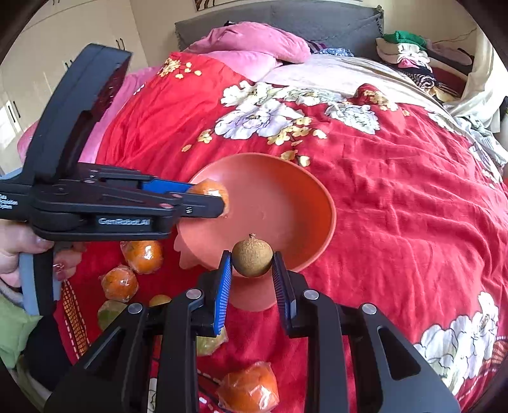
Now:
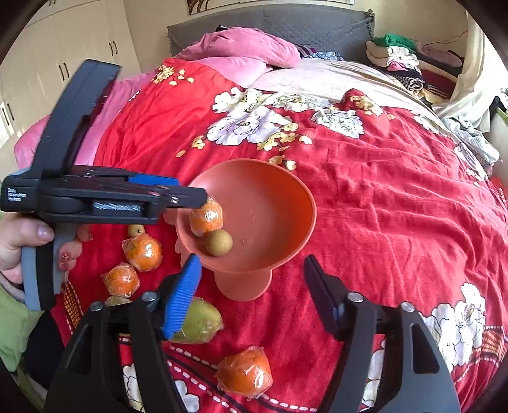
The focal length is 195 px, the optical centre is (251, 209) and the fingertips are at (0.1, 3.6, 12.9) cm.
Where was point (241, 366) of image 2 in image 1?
[245, 386]
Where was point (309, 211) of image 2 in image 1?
[327, 212]
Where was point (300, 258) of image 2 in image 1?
[315, 265]
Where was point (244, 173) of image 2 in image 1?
[254, 168]
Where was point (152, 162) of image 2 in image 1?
[156, 157]
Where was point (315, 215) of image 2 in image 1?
[334, 217]
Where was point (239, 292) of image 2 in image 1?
[246, 302]
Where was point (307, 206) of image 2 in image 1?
[325, 206]
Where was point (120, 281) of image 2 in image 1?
[117, 284]
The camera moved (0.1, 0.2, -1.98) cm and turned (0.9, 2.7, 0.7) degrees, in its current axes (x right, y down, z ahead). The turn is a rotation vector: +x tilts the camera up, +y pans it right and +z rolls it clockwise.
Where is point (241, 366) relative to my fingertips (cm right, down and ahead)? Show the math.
In image 1: (245, 386)
Lens distortion: too large to triangulate
Depth ~ 9.9 cm
Right of the camera ~ -0.7 cm
Down from the camera ~ 10.5 cm
Offset = (right, down, depth) - fingertips = (-0.7, 10.5, 9.9) - (0.1, 3.6, 12.9) = (-0.8, 6.9, -3.0) cm
Between the fingers? no
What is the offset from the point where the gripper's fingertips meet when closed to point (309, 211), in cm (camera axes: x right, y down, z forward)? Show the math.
In image 1: (327, 212)
Lens distortion: small
Corrected for the turn = (327, 212) rotated by (-0.9, -2.7, -0.7) degrees = (317, 214)
Disparity in x = 317 - 309 = 8 px, too small to triangulate
Depth ~ 17.9 cm
Right of the camera ~ 5.5 cm
Down from the camera ~ 0.2 cm
Offset = (right, down, depth) - fingertips = (5.5, 0.2, 17.9) - (0.1, 3.6, 12.9) = (5.4, -3.4, 5.0) cm
Between the fingers? no
